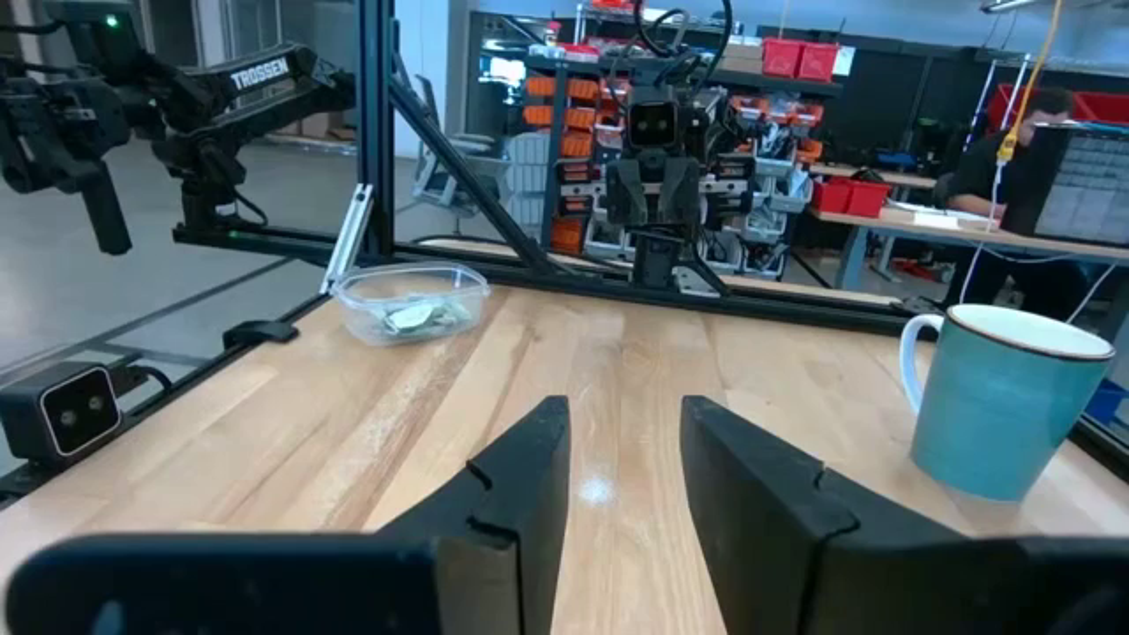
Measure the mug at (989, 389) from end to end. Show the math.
True size ≈ 13.4 cm
Edge pixels: (951, 485), (1021, 312)
Size in the image = √((1021 − 951)² + (485 − 312)²) = 187 px
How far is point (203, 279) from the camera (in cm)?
281.4
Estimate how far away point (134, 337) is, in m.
2.213
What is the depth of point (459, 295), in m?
0.581
